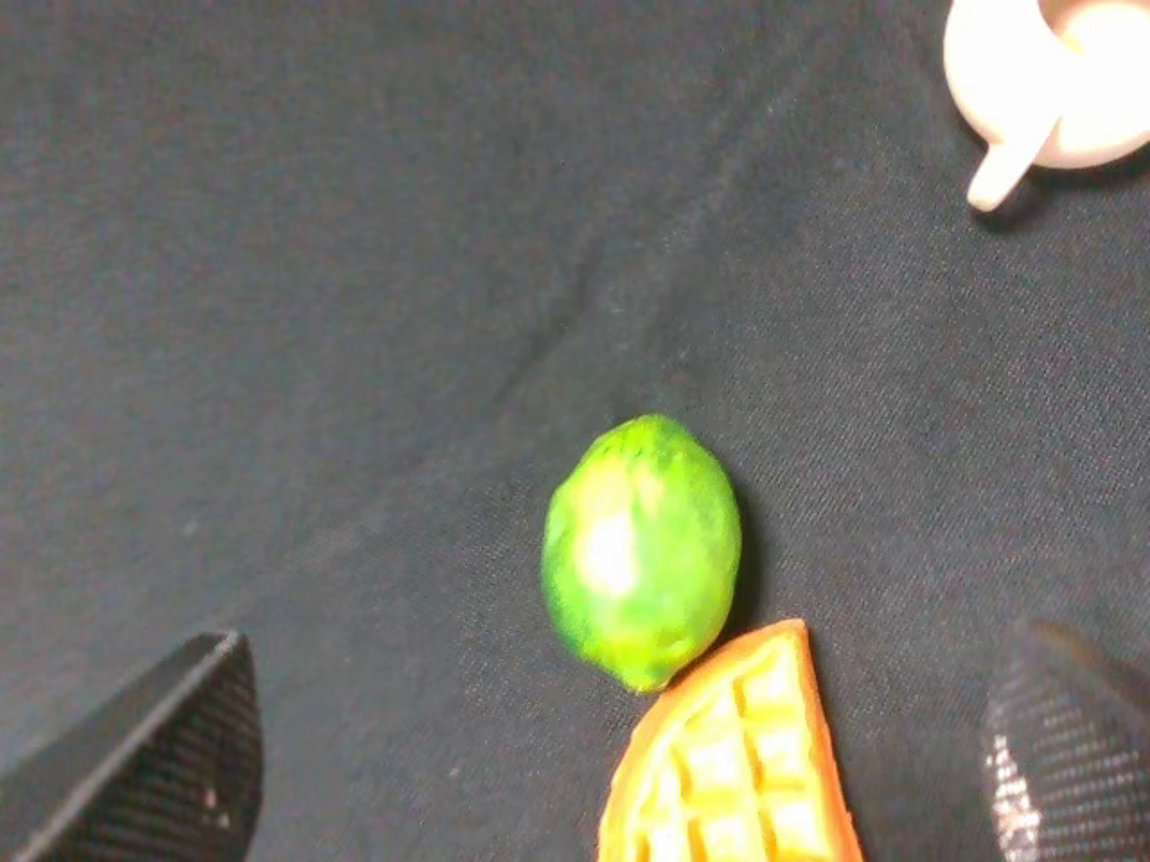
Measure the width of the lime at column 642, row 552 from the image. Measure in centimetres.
~6.8 centimetres

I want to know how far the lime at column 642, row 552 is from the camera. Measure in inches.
~13.2 inches

